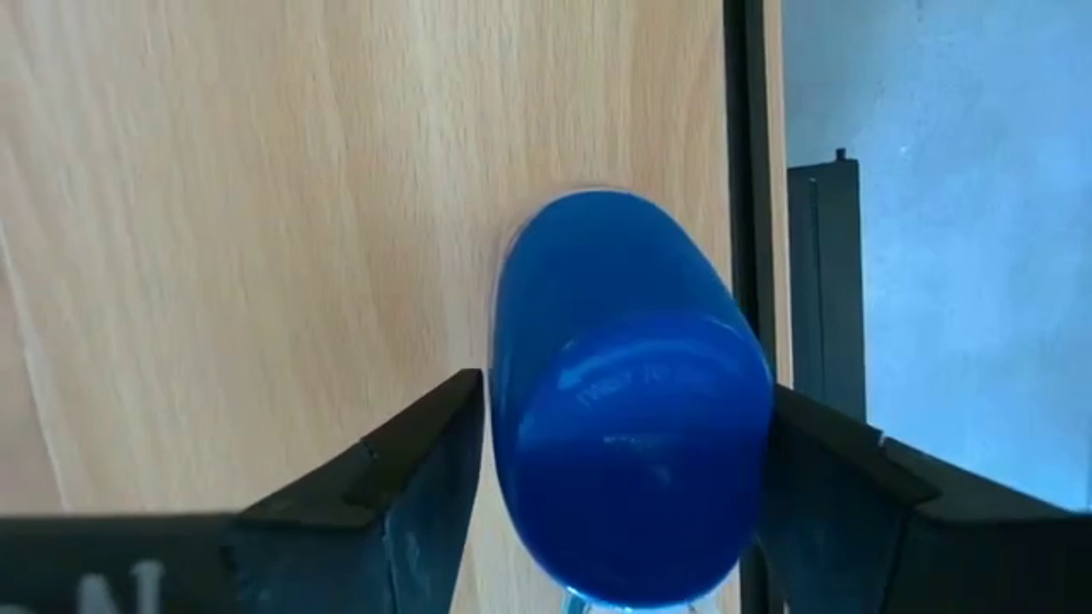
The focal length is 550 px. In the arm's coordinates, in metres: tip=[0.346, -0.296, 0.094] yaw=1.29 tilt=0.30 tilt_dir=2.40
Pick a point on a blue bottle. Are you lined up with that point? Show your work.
Blue bottle: at (630, 410)
Spot straight below the gripper: (593, 398)
Gap right in the image ≈ -0.003 m
Gap up in the image ≈ 0.007 m, after correcting for the viewing angle (in raw pixels, the point is below the landing spot)
Image right, in the arm's axes = (cos(yaw), sin(yaw)) = (cos(1.29), sin(1.29)) = (0.277, 0.961)
Image up, in the arm's axes = (-sin(yaw), cos(yaw)) = (-0.961, 0.277)
Move = gap right × image right + gap up × image up = -0.003 × (0.277, 0.961) + 0.007 × (-0.961, 0.277) = (-0.008, -0.001) m
Goal = tip + move = (0.346, -0.296) + (-0.008, -0.001) = (0.338, -0.297) m
Distance to move = √((-0.008)² + (-0.001)²) = 0.008 m
Lined up (within 0.02 m)? 0.008 < 0.02, so yes
